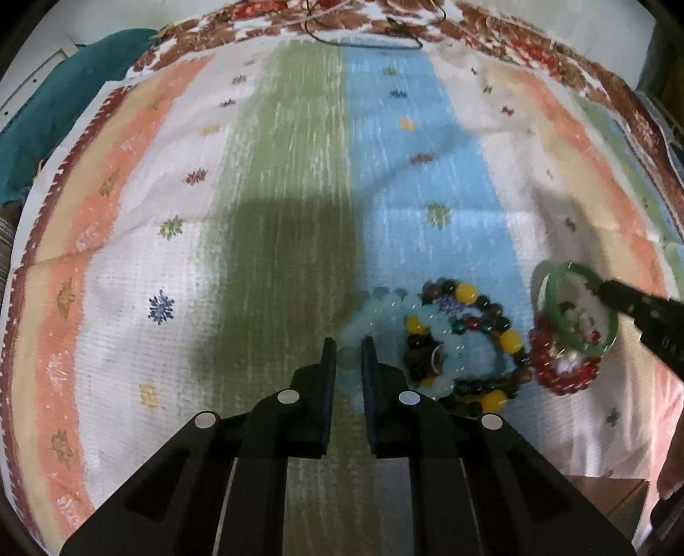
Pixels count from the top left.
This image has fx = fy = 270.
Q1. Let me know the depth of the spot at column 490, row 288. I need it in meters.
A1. 0.153 meters

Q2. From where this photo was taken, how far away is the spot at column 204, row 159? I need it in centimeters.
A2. 19.7 centimeters

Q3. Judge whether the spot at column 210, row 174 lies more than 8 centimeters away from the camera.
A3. yes

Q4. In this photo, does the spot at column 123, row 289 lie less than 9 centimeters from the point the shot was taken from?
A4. no

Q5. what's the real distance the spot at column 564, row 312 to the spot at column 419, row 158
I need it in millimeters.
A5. 162 millimeters

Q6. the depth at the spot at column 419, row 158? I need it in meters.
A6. 0.196 meters

